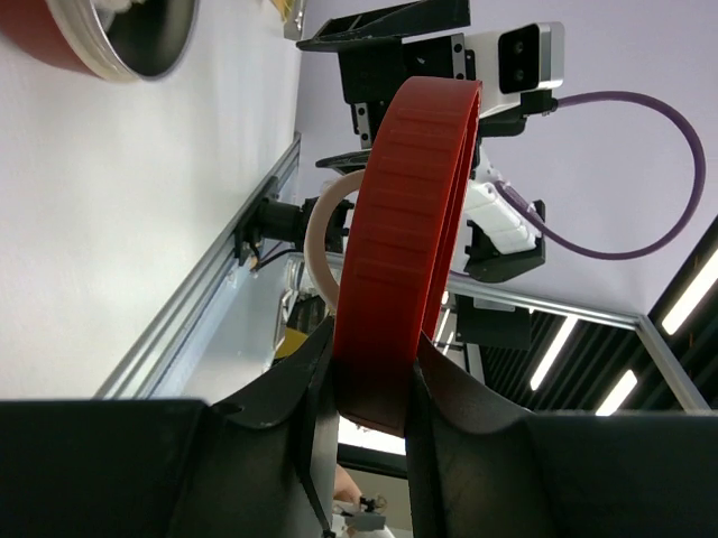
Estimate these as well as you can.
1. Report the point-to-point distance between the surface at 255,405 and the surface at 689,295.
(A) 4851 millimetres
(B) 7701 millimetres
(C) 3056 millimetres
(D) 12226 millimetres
C
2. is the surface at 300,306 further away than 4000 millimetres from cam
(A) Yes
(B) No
B
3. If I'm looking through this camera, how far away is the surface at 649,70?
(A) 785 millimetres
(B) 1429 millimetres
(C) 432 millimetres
A
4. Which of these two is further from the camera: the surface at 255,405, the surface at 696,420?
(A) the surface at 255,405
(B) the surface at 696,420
A
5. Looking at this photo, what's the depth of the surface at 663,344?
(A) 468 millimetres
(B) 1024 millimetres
B
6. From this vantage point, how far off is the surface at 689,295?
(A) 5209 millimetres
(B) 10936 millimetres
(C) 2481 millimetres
C
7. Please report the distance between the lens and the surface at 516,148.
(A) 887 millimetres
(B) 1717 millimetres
A
